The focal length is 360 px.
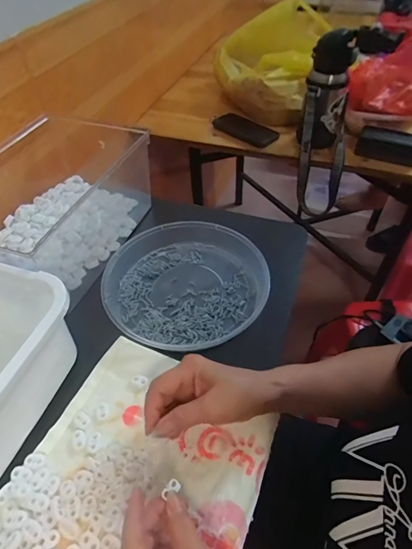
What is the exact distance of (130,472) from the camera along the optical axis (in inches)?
14.69

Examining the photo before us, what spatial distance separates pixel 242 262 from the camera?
0.575 m

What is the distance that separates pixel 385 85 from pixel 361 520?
0.897 m

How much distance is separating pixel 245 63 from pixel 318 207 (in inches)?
50.04

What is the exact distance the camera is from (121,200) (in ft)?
2.251

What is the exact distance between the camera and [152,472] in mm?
378

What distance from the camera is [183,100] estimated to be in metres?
1.120

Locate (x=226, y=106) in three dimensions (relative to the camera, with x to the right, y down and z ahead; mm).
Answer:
(60, -480, 1025)

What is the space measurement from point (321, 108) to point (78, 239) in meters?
0.569

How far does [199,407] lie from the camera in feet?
1.101

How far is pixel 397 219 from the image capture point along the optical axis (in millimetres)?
1693

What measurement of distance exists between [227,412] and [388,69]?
869 millimetres

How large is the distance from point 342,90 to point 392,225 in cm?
116.3

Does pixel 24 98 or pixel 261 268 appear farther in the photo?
pixel 24 98

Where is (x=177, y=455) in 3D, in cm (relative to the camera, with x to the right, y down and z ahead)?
(-3.0, 19.7, 38.8)

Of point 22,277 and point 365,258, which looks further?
point 365,258

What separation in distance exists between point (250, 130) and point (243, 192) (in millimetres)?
973

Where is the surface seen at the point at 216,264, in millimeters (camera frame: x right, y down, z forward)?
(17, -15, 578)

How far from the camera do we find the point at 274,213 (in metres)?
1.981

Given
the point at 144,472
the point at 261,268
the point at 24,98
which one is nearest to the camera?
the point at 144,472

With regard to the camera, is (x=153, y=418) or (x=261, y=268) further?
(x=261, y=268)

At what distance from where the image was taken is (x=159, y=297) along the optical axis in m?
0.537

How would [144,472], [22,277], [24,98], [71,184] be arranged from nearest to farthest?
[144,472] → [22,277] → [24,98] → [71,184]
